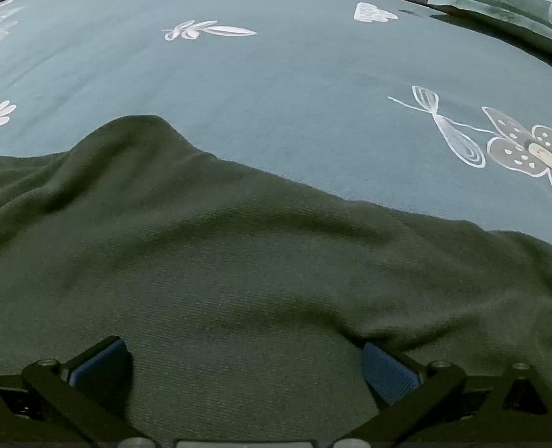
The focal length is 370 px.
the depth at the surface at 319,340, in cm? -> 14.0 centimetres
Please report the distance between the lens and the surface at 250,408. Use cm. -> 12.2 centimetres
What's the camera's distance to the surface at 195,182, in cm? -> 18.9 centimetres
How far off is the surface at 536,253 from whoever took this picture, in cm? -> 15.7 centimetres
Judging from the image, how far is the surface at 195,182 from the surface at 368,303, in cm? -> 10.6 centimetres
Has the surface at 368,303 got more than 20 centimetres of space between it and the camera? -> no
